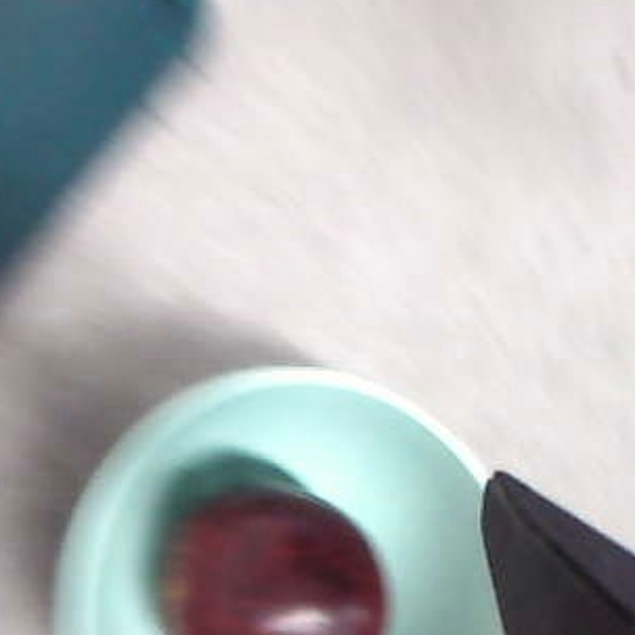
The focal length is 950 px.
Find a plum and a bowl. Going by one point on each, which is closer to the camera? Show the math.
Plum: pixel (273, 600), depth ≈ 23.6 cm
Bowl: pixel (426, 474), depth ≈ 26.9 cm
Comparison: 23.6 < 26.9
Answer: plum
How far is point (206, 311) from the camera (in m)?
0.312
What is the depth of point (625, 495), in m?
0.314
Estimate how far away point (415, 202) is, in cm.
33.4
